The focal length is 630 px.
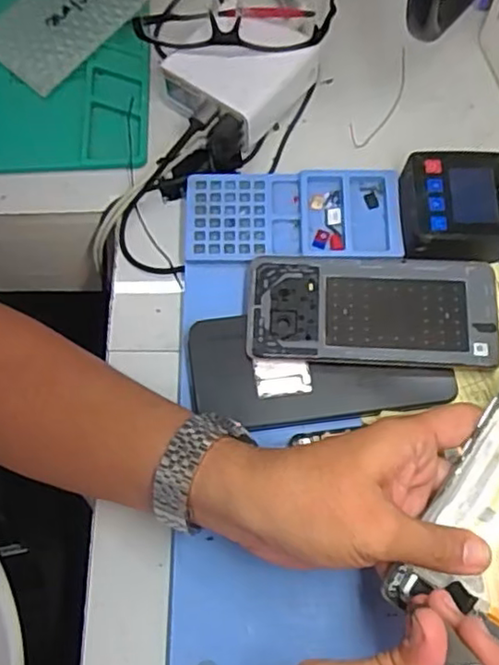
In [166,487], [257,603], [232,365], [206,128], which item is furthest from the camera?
[206,128]

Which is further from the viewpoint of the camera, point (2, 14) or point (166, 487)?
point (2, 14)

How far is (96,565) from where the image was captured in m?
0.371

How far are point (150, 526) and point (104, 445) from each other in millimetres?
70

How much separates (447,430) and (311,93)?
31.0 cm

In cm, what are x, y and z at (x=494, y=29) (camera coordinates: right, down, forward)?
(18.6, -22.7, 52.4)

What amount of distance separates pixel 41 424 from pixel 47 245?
209mm

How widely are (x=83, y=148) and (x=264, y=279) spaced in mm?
194

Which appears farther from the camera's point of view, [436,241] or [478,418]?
[436,241]

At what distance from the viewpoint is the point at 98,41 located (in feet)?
1.779

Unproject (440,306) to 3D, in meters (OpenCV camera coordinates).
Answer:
(0.123, -0.015, 0.422)

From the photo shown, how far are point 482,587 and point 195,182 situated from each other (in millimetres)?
326

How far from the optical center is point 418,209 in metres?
0.433

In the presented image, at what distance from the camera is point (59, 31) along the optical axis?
21.41 inches

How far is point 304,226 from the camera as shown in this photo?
0.462 m

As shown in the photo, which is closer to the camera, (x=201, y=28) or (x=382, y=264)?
(x=382, y=264)

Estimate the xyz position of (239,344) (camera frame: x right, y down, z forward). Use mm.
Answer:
(-7, 9, 412)

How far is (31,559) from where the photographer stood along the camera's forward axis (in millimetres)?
441

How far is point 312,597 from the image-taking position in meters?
0.357

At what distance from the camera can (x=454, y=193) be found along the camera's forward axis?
1.453 feet

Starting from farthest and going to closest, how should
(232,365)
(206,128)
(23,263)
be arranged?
(23,263), (206,128), (232,365)

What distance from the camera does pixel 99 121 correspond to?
520 mm

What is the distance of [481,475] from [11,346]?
27.7 centimetres
